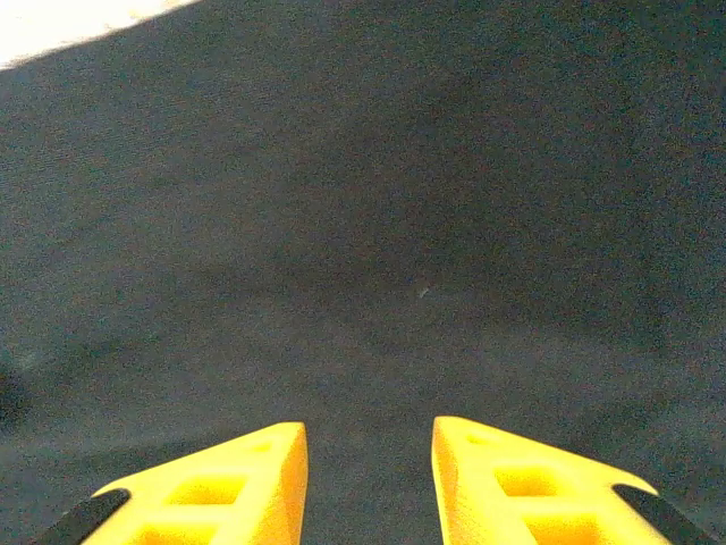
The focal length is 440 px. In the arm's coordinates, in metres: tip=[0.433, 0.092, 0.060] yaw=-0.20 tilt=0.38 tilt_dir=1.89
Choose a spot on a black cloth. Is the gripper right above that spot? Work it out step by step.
Black cloth: pixel (243, 182)
Where the gripper would land: (396, 371)
Error right in the image ≈ -0.047 m
Error up in the image ≈ 0.060 m
Image right, in the arm's axes = (cos(yaw), sin(yaw)) = (cos(-0.20), sin(-0.20)) = (0.980, -0.199)
Image up, in the arm's axes = (-sin(yaw), cos(yaw)) = (0.199, 0.980)
Move = error right * image right + error up * image up = -0.047 * (0.980, -0.199) + 0.060 * (0.199, 0.980) = (-0.034, 0.068) m
Target = tip + move = (0.433, 0.092) + (-0.034, 0.068) = (0.399, 0.160) m
Distance to move = sqrt((-0.034)^2 + 0.068^2) = 0.076 m
Lined up (within 0.02 m)? 0.076 >= 0.02, so no
